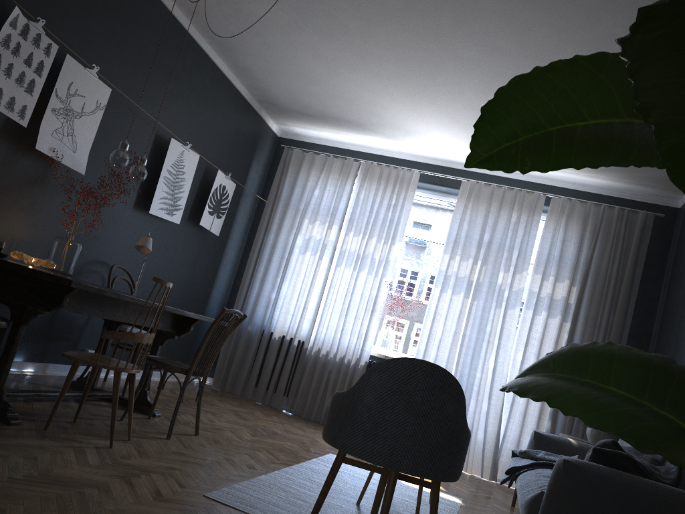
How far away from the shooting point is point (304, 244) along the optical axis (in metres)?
6.39

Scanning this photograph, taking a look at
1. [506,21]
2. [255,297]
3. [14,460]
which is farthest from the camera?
[255,297]

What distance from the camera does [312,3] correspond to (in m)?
4.13

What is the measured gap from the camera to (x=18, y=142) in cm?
368

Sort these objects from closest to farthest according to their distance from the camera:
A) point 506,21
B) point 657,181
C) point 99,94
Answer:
point 506,21 < point 99,94 < point 657,181

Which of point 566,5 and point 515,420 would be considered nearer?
point 566,5

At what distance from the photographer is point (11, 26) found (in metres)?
3.34

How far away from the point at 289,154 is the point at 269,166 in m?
0.35

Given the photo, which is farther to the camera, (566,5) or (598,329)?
(598,329)

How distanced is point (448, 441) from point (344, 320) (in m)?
3.66

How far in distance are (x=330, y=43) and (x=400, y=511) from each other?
338 centimetres

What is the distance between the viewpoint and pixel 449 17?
383cm

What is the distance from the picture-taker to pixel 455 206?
20.0 ft

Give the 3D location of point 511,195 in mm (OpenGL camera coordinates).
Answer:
(1692, 708, -5942)

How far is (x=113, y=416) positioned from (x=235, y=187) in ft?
12.4

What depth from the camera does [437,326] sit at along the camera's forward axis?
5825mm

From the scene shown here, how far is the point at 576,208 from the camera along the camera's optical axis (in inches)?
226

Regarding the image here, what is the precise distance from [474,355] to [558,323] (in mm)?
836

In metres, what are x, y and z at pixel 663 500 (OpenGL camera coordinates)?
(1.23, -0.90, -2.28)

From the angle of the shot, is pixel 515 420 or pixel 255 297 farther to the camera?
pixel 255 297

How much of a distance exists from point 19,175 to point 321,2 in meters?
2.29

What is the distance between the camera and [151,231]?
513 cm

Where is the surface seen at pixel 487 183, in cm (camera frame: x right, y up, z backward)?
(148, 84, -602)
